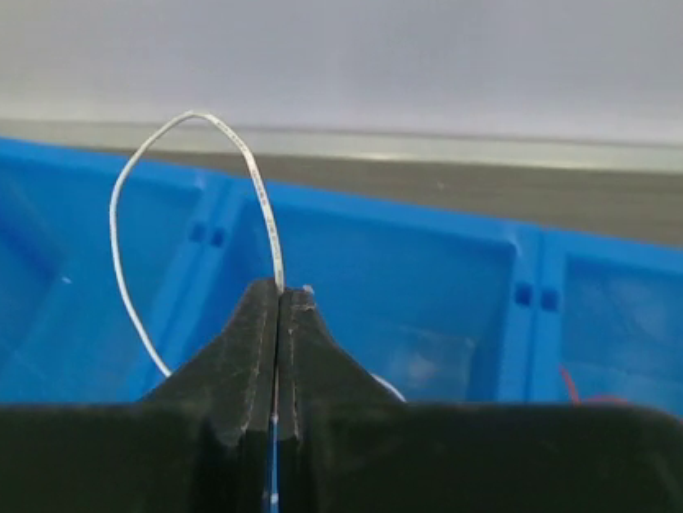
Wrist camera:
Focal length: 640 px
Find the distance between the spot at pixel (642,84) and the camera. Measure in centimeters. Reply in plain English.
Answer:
The z-distance from the camera to the spot at pixel (642,84) is 42.9 centimeters.
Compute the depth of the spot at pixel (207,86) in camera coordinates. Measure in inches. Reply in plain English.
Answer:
The camera sees the spot at pixel (207,86) at a depth of 18.4 inches.
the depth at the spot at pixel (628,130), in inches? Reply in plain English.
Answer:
The distance between the lens and the spot at pixel (628,130) is 18.3 inches.
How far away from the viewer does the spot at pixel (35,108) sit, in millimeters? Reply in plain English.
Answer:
In camera coordinates, the spot at pixel (35,108) has a depth of 502 millimeters.
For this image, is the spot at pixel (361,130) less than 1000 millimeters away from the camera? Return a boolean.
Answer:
True
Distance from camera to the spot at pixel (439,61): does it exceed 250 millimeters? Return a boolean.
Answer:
True
